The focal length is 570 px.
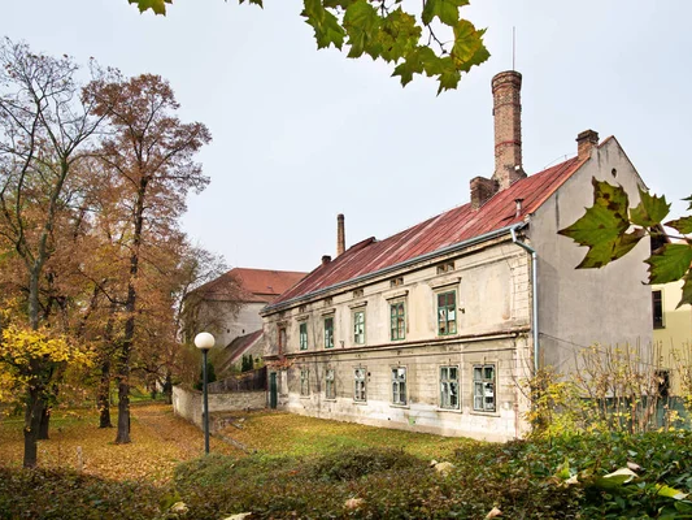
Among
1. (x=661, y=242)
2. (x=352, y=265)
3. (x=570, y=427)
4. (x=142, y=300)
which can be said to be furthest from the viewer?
(x=352, y=265)

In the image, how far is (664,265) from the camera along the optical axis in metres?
1.46

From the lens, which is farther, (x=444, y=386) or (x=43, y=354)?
(x=444, y=386)

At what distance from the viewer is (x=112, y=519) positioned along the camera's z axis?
16.7 feet

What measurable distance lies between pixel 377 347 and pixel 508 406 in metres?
8.03

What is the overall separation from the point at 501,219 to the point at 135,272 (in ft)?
50.8

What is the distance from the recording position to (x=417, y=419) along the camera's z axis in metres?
21.5

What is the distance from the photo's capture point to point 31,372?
15461 millimetres

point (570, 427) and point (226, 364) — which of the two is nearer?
point (570, 427)

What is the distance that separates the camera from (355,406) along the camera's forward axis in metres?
26.0

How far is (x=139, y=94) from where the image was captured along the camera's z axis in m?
24.1

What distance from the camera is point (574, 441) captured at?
6863 mm

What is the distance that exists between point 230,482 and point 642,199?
30.5 ft

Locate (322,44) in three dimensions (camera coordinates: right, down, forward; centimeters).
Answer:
(-14, -130, 345)

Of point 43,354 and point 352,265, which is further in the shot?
point 352,265

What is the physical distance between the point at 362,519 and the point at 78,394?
16774 millimetres

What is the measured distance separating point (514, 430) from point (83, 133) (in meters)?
16.9

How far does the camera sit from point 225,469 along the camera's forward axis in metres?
11.9

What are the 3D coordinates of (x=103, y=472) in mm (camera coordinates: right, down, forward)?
(-7318, 6409, 17328)

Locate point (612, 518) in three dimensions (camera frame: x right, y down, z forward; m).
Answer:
(2.15, 2.08, 4.51)

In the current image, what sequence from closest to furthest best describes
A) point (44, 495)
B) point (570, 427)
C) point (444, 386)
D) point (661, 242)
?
point (661, 242) → point (44, 495) → point (570, 427) → point (444, 386)

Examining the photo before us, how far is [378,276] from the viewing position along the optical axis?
2448 centimetres

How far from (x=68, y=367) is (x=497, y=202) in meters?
16.4
